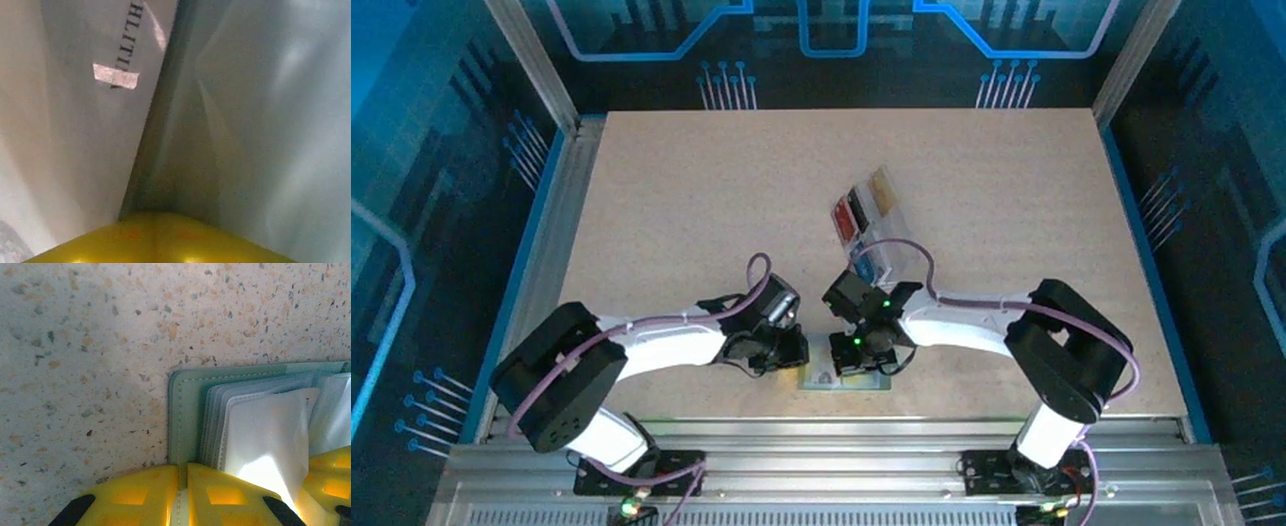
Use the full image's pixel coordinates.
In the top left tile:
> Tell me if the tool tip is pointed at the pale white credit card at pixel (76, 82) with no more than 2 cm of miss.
No.
